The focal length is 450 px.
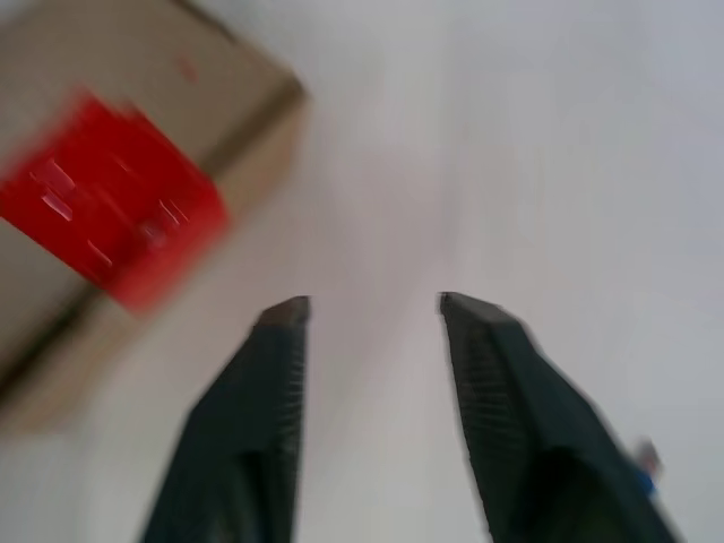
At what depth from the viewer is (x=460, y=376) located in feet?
0.285

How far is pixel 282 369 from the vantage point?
68mm

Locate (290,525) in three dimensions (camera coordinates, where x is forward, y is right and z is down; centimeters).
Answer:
(6.9, -1.0, 3.9)

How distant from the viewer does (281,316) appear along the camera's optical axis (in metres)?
0.083

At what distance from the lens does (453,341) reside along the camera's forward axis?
9.2 cm

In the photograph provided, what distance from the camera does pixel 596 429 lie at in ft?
0.200

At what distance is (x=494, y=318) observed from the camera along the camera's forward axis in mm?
77

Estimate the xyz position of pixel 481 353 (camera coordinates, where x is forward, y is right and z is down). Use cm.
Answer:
(7.6, 2.1, 1.4)

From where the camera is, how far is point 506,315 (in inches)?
3.09

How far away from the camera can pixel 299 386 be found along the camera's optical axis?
0.247 ft

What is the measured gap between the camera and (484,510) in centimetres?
7.5
